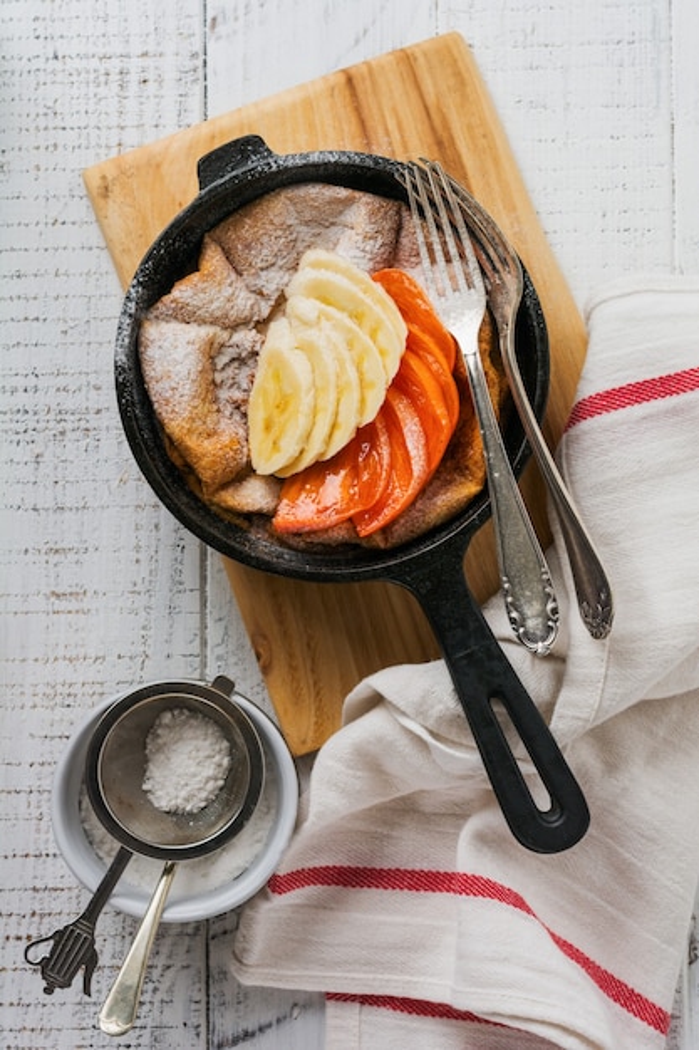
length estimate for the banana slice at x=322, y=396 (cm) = 5
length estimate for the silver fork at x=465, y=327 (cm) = 20
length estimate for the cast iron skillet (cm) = 31
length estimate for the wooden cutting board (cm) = 29
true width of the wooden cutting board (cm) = 20
